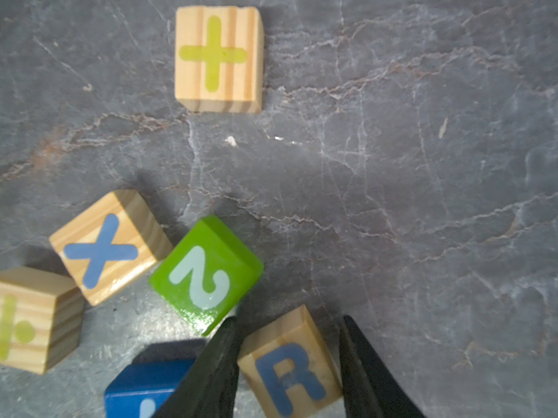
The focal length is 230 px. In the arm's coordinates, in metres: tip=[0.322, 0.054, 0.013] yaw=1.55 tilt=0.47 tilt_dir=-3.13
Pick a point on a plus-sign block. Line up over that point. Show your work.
Plus-sign block: pixel (29, 305)
Going straight down, the gripper lands at: (291, 335)
Error right in the image ≈ -0.098 m
Error up in the image ≈ 0.013 m
Image right, in the arm's axes = (cos(yaw), sin(yaw)) = (cos(1.55), sin(1.55)) = (0.021, 1.000)
Image up, in the arm's axes = (-sin(yaw), cos(yaw)) = (-1.000, 0.021)
Move = error right · image right + error up · image up = -0.098 · (0.021, 1.000) + 0.013 · (-1.000, 0.021) = (-0.015, -0.098) m
Goal = tip + move = (0.322, 0.054) + (-0.015, -0.098) = (0.307, -0.044) m
Distance to move = √((-0.015)² + (-0.098)²) = 0.099 m
Lined up already (within 0.02 m)? 0.099 ≥ 0.02, so no
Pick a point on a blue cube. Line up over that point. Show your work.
Blue cube: pixel (140, 389)
Going straight down, the gripper lands at: (291, 335)
Error right in the image ≈ -0.057 m
Error up in the image ≈ -0.015 m
Image right, in the arm's axes = (cos(yaw), sin(yaw)) = (cos(1.55), sin(1.55)) = (0.021, 1.000)
Image up, in the arm's axes = (-sin(yaw), cos(yaw)) = (-1.000, 0.021)
Move = error right · image right + error up · image up = -0.057 · (0.021, 1.000) + (-0.015) · (-1.000, 0.021) = (0.014, -0.057) m
Goal = tip + move = (0.322, 0.054) + (0.014, -0.057) = (0.336, -0.003) m
Distance to move = √(0.014² + (-0.057)²) = 0.059 m
Lined up already (within 0.02 m)? 0.059 ≥ 0.02, so no
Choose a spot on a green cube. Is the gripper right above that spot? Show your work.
Green cube: pixel (210, 270)
Going straight down, the gripper lands at: (291, 335)
Error right in the image ≈ -0.030 m
Error up in the image ≈ 0.027 m
Image right, in the arm's axes = (cos(yaw), sin(yaw)) = (cos(1.55), sin(1.55)) = (0.021, 1.000)
Image up, in the arm's axes = (-sin(yaw), cos(yaw)) = (-1.000, 0.021)
Move = error right · image right + error up · image up = -0.030 · (0.021, 1.000) + 0.027 · (-1.000, 0.021) = (-0.028, -0.029) m
Goal = tip + move = (0.322, 0.054) + (-0.028, -0.029) = (0.294, 0.025) m
Distance to move = √((-0.028)² + (-0.029)²) = 0.040 m
Lined up (within 0.02 m)? 0.040 ≥ 0.02, so no
